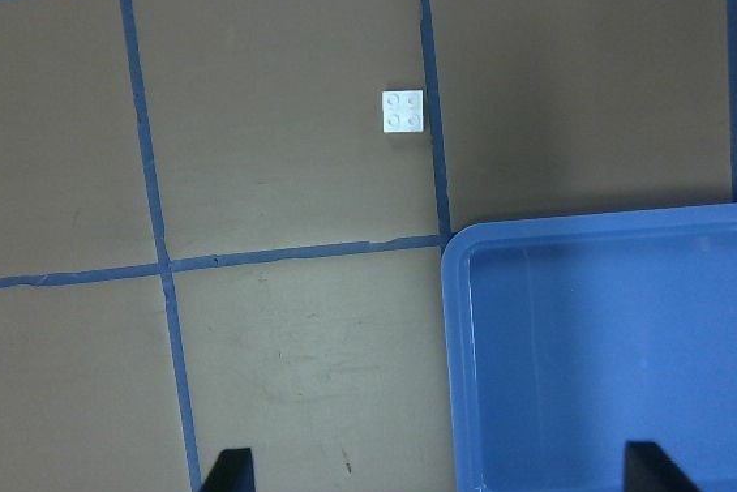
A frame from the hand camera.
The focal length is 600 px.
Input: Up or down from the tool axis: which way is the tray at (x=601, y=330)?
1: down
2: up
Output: 1
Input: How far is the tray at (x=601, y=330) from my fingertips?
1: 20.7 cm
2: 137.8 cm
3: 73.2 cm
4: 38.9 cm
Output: 4
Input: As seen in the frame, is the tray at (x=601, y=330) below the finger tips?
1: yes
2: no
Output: 2
